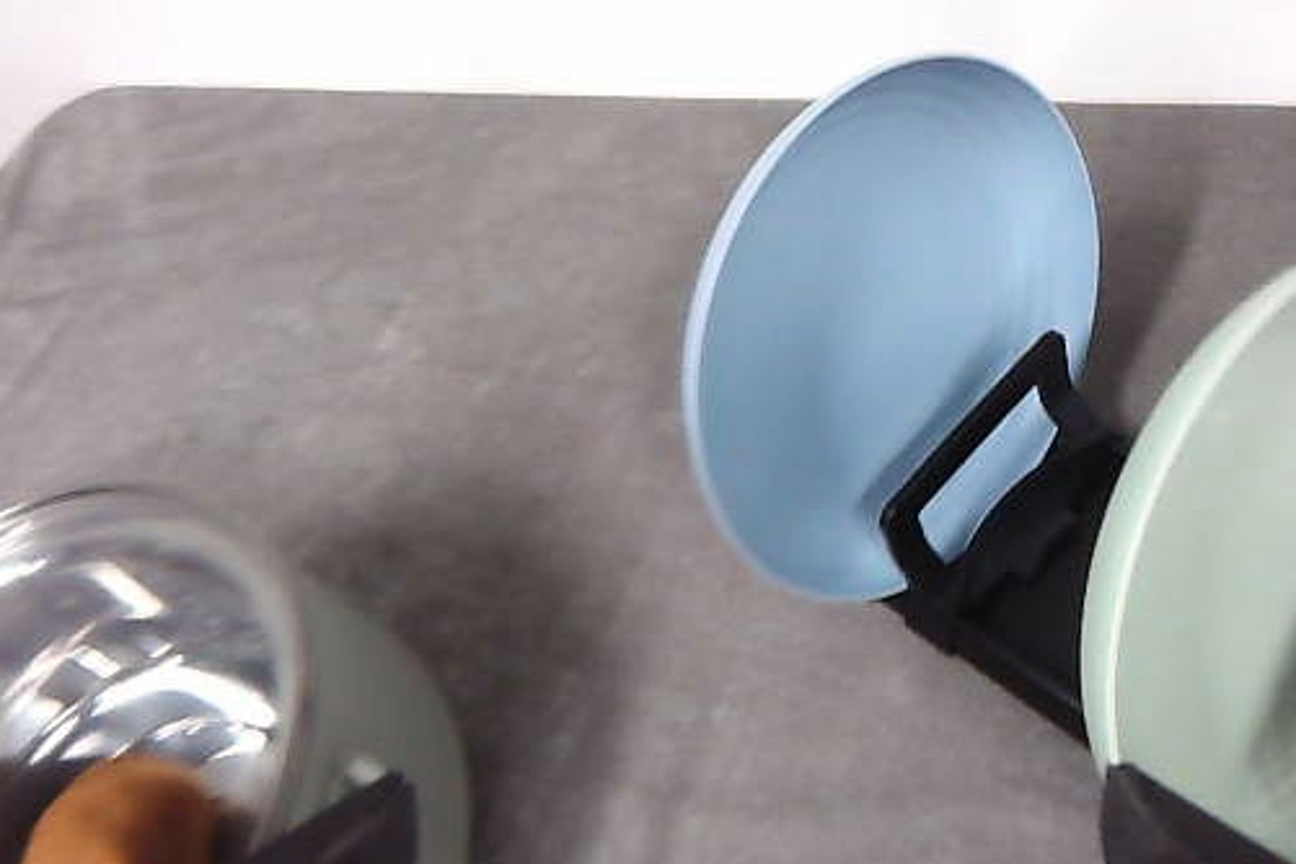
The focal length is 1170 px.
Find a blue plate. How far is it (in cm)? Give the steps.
Location: (911, 231)
Edge pixels: (716, 514), (1048, 104)
Span in the image = sqrt((1048 - 716)^2 + (514 - 104)^2) = 528 px
Physical span: about 19.3 cm
Depth = focal length * physical span / span in the image = 1170 * 19.3 / 528 = 42.8 cm
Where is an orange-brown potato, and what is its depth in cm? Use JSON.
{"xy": [125, 842], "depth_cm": 41.7}
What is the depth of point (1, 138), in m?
0.917
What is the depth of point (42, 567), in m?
0.455
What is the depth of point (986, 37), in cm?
61.3
